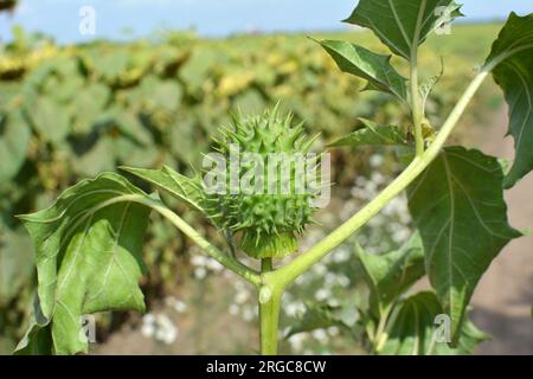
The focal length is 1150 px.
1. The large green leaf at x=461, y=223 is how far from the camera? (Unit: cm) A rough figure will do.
47cm.
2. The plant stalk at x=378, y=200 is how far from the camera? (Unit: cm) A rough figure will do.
38cm.
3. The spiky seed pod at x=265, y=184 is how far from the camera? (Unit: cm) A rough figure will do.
39cm.
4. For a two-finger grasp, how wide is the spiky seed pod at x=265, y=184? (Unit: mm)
It's about 37mm across.
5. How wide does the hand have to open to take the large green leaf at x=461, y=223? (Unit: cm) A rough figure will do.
Looks like 4cm.
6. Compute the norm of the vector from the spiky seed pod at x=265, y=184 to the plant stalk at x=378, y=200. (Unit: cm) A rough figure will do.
It's about 4cm.
